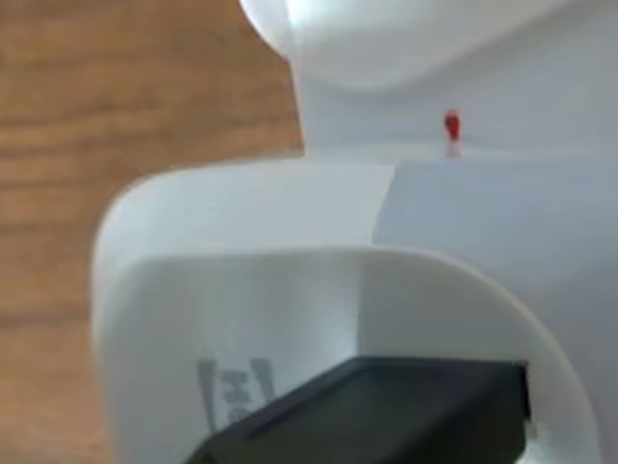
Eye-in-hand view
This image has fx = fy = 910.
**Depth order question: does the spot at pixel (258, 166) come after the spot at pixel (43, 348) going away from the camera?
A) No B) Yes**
A

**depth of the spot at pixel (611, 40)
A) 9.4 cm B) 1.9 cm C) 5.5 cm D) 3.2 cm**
A

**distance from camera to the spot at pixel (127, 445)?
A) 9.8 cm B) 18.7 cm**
A

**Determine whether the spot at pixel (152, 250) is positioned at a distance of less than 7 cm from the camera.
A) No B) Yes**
A

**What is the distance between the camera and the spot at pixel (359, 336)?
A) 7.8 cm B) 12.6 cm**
A

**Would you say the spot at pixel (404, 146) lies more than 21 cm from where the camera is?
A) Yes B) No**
B

